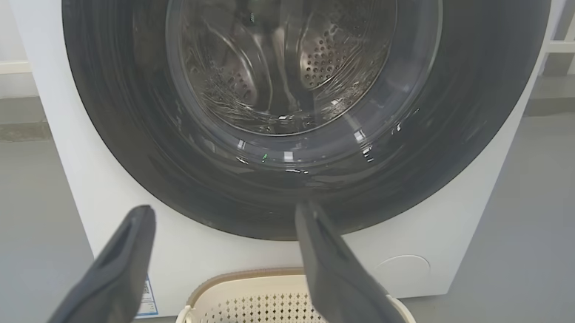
(1) Estimate how far from the lens the point at (289, 273) is.
Solution: 55.6 cm.
(2) Distance, the point at (550, 275) to the point at (553, 166)?
Solution: 47.9 cm.
(3) What's the front-to-back distance from the point at (55, 9) to the point at (81, 193), relative to the camera?
Solution: 11.0 cm.
(4) i need the depth for the point at (184, 208)
Solution: 44.0 cm.
